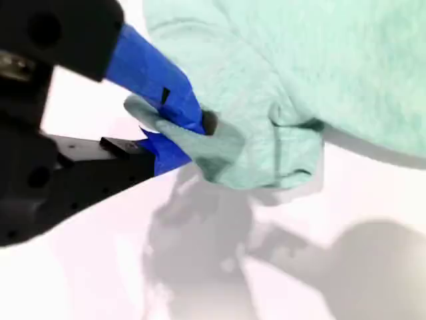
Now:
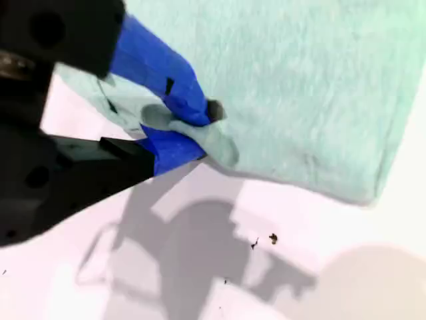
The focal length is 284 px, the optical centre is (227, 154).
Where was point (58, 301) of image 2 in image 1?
out of view
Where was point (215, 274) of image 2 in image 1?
out of view
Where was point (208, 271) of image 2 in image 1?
out of view
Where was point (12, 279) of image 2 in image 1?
out of view
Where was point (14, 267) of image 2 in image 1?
out of view
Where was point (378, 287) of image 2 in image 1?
out of view
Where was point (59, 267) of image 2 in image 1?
out of view
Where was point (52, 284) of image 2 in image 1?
out of view
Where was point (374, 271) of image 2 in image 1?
out of view
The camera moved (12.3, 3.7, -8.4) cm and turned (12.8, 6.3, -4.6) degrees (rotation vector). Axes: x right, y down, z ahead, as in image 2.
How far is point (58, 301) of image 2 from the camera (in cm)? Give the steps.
Same point in image 1: out of view, so can't triangulate
Depth by eye ≈ 13.9 cm
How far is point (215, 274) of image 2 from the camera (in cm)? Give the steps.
Same point in image 1: out of view, so can't triangulate
Depth by eye ≈ 10.2 cm
